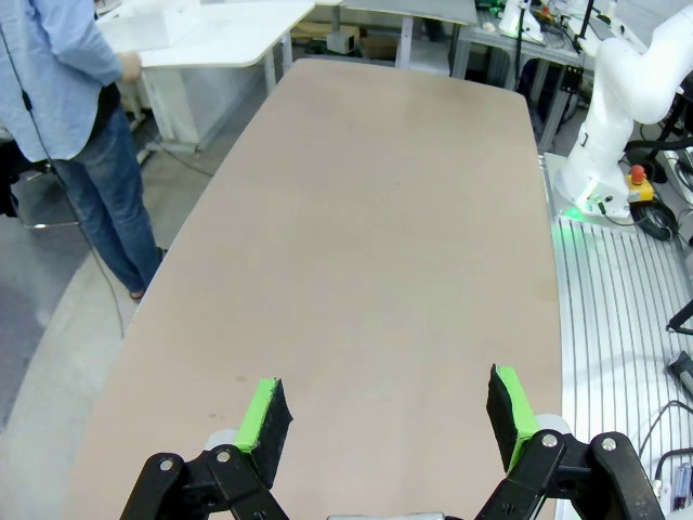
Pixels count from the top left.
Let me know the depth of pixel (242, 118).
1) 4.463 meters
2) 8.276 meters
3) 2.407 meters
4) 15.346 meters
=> 3
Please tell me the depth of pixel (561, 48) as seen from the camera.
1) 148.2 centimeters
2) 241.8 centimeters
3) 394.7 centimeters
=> 1
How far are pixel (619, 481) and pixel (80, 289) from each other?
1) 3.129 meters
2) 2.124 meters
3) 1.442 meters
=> 2
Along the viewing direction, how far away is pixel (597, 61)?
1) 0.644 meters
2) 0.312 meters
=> 1
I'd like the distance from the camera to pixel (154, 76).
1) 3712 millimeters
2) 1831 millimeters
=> 2
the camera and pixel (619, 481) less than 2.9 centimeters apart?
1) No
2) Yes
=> 1
